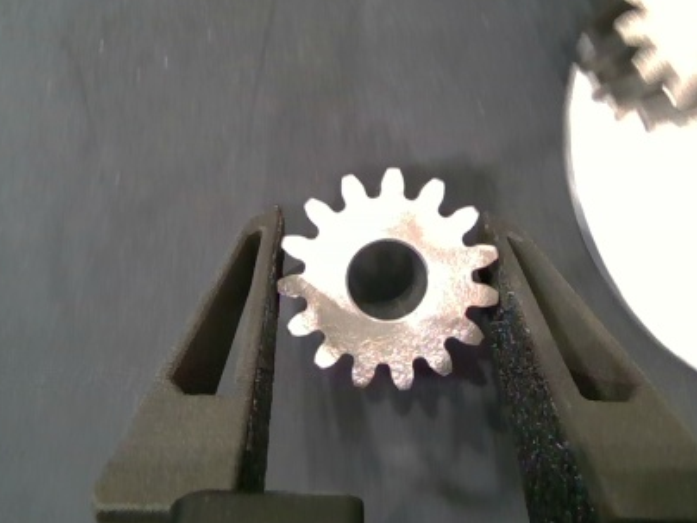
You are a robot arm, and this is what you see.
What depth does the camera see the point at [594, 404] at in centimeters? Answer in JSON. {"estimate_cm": 7.7}
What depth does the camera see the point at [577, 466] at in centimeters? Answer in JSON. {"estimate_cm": 7.1}
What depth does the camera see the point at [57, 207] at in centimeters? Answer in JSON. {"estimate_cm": 15.4}
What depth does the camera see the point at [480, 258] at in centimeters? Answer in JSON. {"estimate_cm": 11.5}
